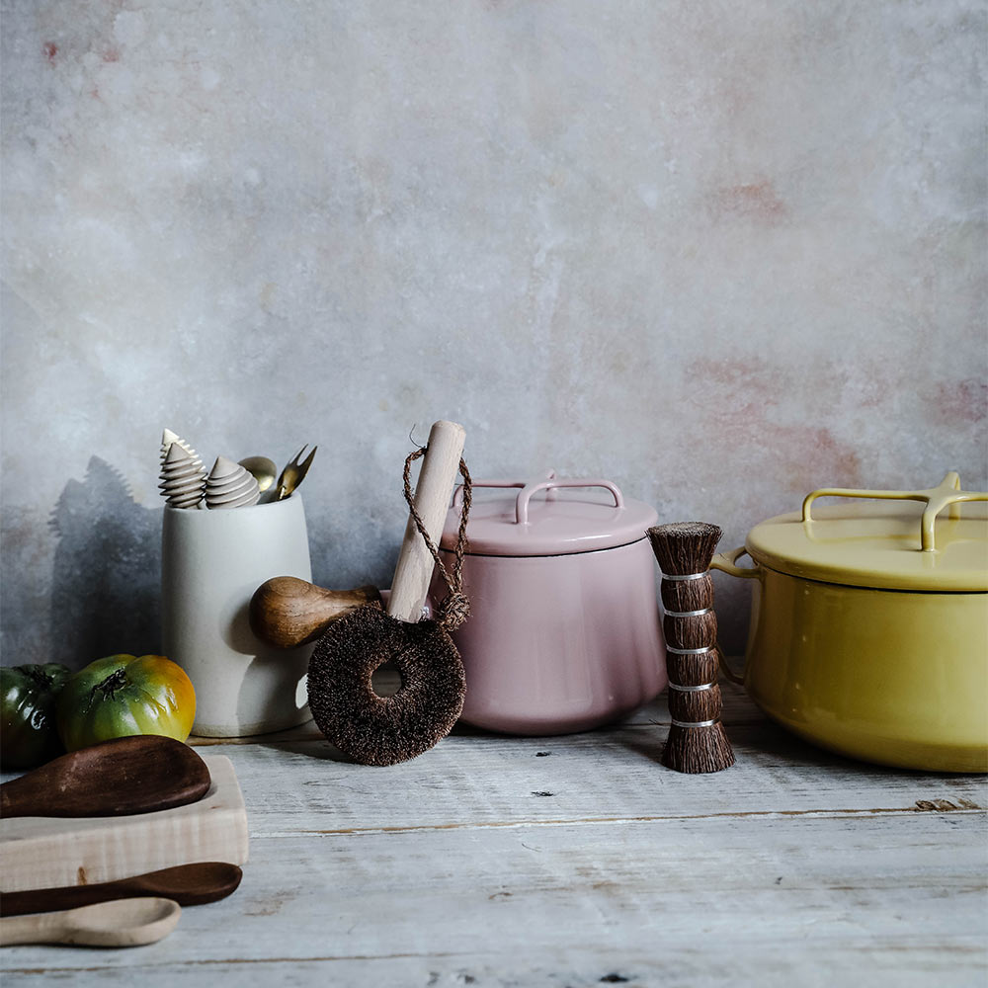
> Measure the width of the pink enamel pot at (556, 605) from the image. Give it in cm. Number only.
16.2
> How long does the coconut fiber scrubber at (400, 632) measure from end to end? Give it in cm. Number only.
24.9
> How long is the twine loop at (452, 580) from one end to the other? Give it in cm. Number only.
13.1
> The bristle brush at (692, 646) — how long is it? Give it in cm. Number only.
17.4
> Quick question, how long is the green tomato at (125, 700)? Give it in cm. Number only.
9.9
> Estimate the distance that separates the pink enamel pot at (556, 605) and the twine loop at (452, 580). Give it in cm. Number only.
7.7
